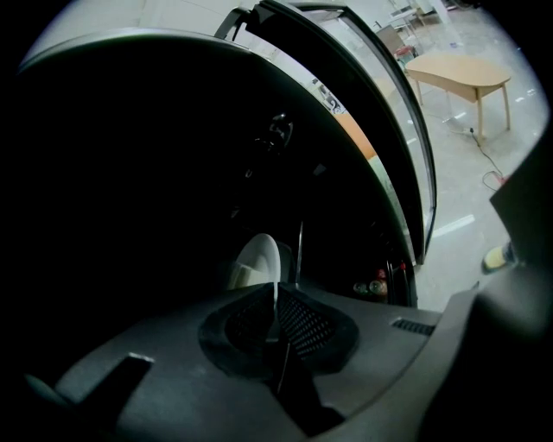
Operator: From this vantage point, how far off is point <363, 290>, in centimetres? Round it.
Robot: 44
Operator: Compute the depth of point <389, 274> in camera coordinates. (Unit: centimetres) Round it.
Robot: 34
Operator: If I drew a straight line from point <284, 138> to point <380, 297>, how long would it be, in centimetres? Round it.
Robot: 60
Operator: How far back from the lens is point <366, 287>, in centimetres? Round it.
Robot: 43
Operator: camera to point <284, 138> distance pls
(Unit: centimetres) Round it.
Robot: 13
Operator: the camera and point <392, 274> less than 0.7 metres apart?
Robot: yes
